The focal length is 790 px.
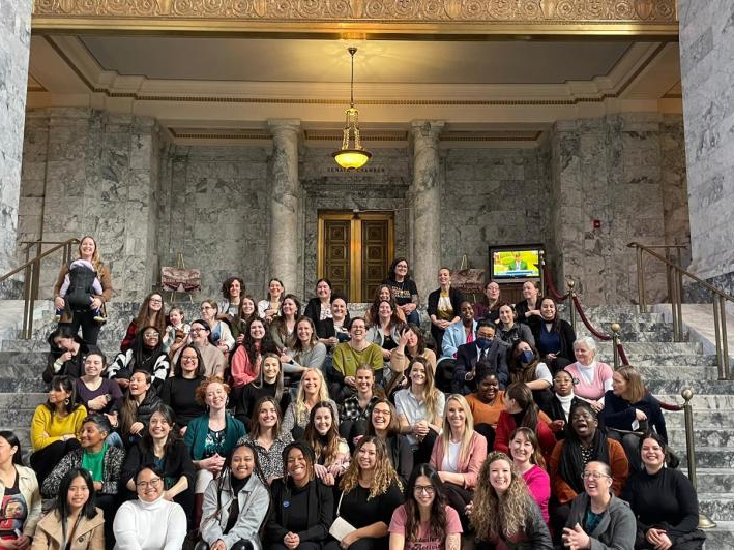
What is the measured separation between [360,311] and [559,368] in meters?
4.52

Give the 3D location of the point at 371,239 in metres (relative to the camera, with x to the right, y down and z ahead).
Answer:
(0.09, -0.81, 17.88)

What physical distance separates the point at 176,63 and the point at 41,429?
10685mm

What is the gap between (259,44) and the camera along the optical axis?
551 inches

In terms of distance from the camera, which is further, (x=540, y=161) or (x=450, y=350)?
(x=540, y=161)

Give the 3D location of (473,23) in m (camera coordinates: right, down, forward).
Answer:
(1.63, -3.84, 12.00)

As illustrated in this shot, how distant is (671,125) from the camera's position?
15.9 m

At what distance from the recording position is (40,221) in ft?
50.6

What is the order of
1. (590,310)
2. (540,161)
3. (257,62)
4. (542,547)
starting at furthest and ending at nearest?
(540,161) → (257,62) → (590,310) → (542,547)

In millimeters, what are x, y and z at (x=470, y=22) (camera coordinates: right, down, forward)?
(1579, -3861, 12010)

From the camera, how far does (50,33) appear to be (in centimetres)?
1200

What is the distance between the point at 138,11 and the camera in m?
11.9

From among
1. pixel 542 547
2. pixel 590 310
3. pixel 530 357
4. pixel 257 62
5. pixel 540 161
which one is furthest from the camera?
pixel 540 161

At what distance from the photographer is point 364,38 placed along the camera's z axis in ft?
40.4

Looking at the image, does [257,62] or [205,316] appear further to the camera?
[257,62]

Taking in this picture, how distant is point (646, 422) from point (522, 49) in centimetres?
981

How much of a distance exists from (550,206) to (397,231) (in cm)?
342

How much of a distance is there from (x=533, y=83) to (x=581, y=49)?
189cm

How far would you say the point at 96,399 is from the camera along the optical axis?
590 centimetres

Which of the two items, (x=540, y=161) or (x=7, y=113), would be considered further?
(x=540, y=161)

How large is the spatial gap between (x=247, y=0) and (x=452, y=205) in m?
7.29

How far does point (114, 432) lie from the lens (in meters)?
5.47

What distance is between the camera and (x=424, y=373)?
19.4ft
